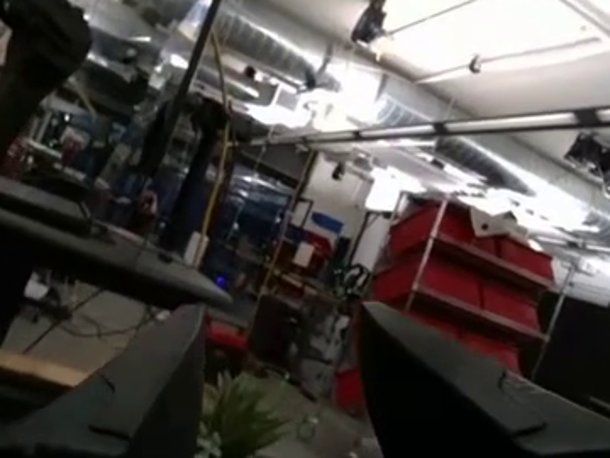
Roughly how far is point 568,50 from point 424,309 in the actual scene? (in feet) The straight-line distance between point 568,50 and point 424,309 is 6.8 feet.
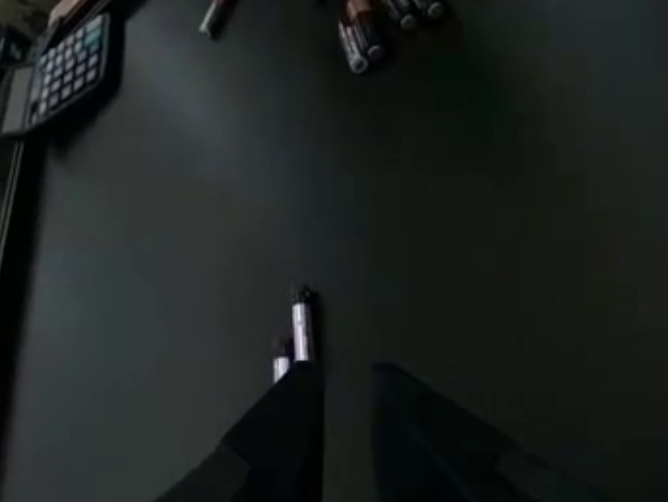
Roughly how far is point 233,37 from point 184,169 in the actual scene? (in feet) The straight-line distance between point 233,37 and point 184,169 is 0.4 feet.
